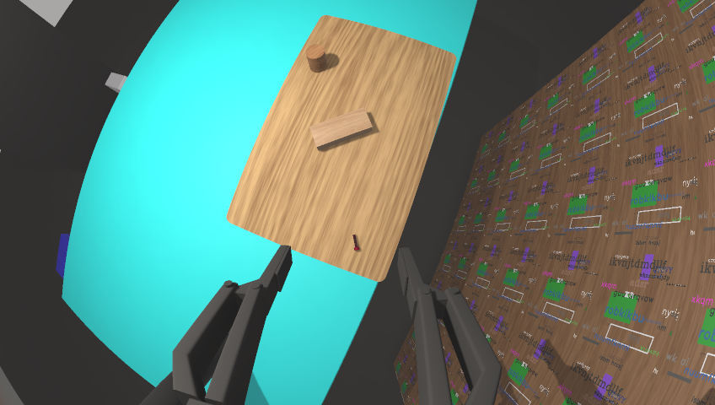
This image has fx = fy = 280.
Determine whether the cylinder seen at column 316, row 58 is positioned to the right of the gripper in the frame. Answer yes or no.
No
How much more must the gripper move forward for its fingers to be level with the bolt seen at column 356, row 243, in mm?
262mm
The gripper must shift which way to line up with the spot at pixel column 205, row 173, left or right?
Left
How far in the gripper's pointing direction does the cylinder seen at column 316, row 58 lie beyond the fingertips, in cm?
36.2cm
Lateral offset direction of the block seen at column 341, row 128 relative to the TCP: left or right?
Left
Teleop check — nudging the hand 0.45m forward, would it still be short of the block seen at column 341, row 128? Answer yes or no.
No
